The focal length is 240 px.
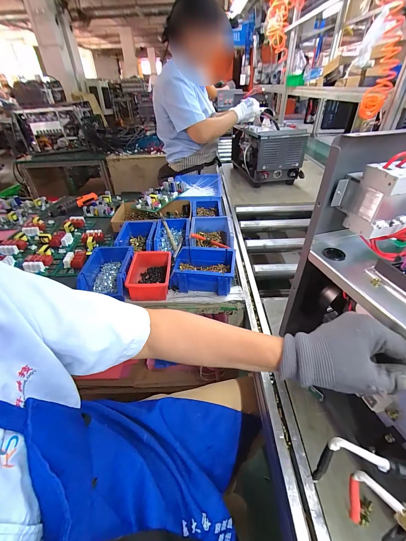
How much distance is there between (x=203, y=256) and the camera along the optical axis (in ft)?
2.06

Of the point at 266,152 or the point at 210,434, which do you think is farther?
the point at 266,152

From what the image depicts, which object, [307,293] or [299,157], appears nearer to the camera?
[307,293]

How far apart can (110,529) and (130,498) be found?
38mm

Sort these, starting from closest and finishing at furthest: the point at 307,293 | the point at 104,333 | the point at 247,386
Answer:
1. the point at 104,333
2. the point at 307,293
3. the point at 247,386

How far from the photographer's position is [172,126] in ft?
3.66

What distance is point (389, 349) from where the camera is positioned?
230 mm

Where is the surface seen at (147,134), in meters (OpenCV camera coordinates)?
(-0.474, -1.172, 2.070)

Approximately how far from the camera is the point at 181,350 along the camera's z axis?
12.72 inches

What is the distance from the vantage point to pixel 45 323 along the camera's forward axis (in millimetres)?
234

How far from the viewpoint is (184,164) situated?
1.25 metres

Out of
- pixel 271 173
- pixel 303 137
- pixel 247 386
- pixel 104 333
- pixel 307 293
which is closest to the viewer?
pixel 104 333

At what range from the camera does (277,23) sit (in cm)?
179.4

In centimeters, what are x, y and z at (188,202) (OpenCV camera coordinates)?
(-5.4, -25.7, 91.2)

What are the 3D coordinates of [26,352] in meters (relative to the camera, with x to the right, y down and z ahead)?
(-0.166, 0.077, 0.226)

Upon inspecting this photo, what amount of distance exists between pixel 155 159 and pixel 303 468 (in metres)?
1.88

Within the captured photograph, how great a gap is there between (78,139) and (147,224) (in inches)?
68.90

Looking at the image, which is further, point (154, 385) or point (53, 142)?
point (53, 142)

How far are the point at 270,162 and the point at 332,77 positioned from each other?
0.77m

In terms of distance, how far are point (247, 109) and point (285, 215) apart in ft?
1.67

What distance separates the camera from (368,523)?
0.30 m

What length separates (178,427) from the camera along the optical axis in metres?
0.46

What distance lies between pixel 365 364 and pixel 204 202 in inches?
30.36
